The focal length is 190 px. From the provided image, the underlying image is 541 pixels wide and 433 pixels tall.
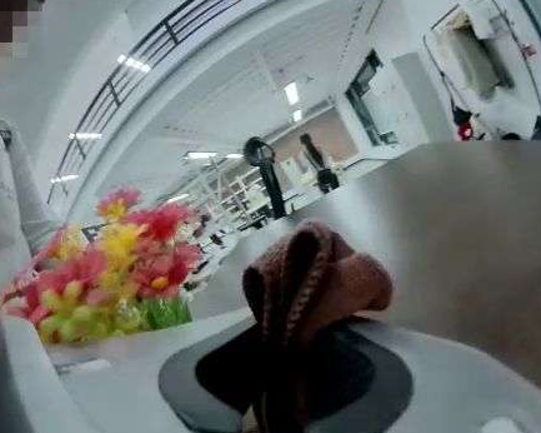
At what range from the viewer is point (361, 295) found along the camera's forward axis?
2.96 inches

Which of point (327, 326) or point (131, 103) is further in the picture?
point (131, 103)

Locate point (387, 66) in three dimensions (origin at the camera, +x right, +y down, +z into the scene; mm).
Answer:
(1553, -2050, 1875)

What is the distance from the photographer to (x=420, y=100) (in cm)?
179.7

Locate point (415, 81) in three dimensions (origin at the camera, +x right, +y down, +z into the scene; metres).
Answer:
(1.848, -1.769, 1.730)

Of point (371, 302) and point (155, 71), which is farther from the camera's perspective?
point (155, 71)

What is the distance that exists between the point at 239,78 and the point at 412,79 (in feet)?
8.302

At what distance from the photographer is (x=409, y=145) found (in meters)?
2.522

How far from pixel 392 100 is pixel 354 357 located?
3381mm

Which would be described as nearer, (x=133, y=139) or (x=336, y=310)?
(x=336, y=310)

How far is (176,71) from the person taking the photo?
192.1cm

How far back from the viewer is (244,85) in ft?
9.465

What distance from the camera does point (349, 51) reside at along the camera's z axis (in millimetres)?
3036

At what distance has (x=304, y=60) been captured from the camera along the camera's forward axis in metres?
2.934

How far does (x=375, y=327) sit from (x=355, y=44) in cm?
459.2

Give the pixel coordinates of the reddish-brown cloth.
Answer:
(305, 279)

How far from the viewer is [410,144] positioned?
8.109 ft

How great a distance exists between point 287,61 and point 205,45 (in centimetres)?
166.2
